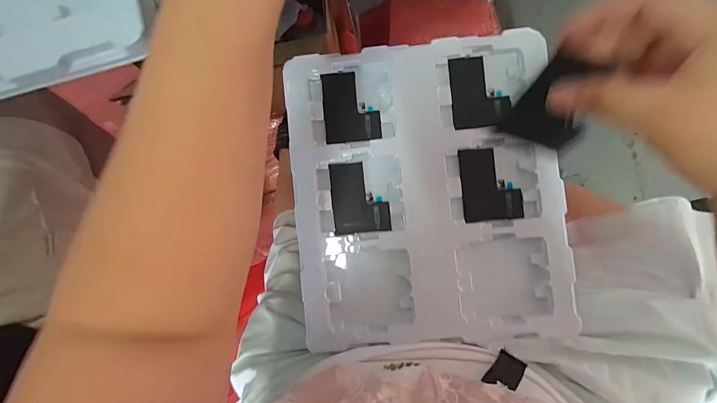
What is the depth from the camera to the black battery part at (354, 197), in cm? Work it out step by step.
Edges: (356, 162), (363, 232)
Real size across the view ≈ 7.6 cm
Apparent size = √((363 − 356)² + (232 − 162)²) = 70 px
Focal length ≈ 350 px
Distance = focal length × real size ÷ apparent size = 350 × 7.6 ÷ 70 = 38.0 cm
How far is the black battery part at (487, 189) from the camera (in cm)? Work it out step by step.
Edges: (490, 148), (490, 220)
Real size across the view ≈ 7.6 cm
Apparent size = 220 − 148 = 72 px
Distance = focal length × real size ÷ apparent size = 350 × 7.6 ÷ 72 = 36.9 cm
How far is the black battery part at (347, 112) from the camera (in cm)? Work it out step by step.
Edges: (346, 72), (353, 142)
Real size across the view ≈ 7.7 cm
Apparent size = √((353 − 346)² + (142 − 72)²) = 70 px
Distance = focal length × real size ÷ apparent size = 350 × 7.7 ÷ 70 = 38.5 cm
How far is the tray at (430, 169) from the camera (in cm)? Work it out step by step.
Edges: (440, 38), (471, 343)
Real size across the view ≈ 32.5 cm
Apparent size = √((471 − 440)² + (343 − 38)²) = 307 px
Distance = focal length × real size ÷ apparent size = 350 × 32.5 ÷ 307 = 37.1 cm
